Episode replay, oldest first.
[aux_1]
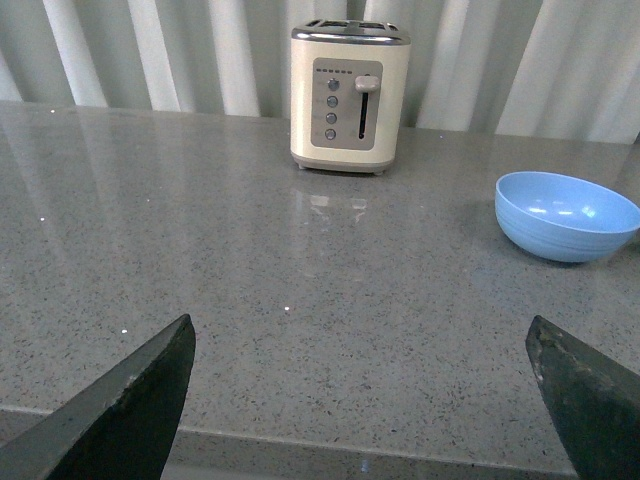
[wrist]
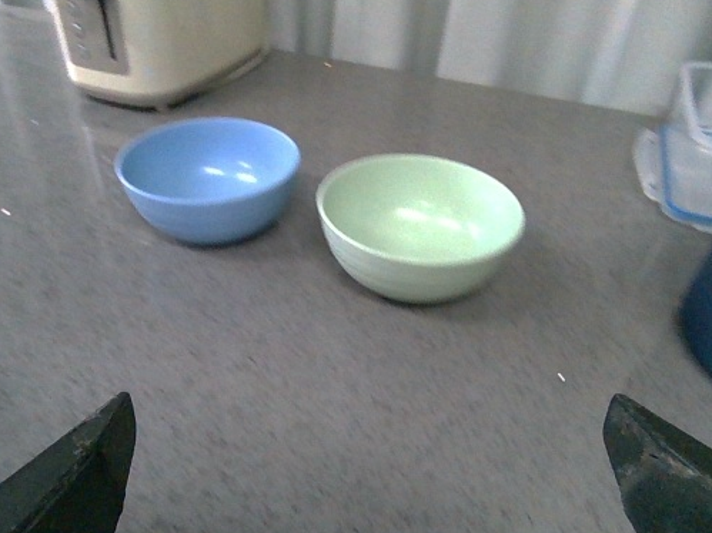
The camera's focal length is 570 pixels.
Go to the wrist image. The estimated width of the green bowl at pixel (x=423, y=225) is 12.6cm.
